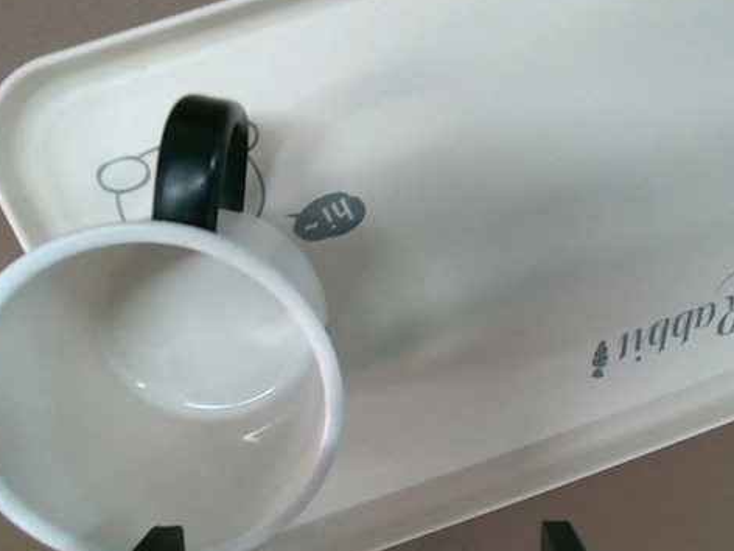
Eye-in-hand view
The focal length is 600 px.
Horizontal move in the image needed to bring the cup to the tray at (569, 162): right.
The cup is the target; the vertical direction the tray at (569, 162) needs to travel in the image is down.
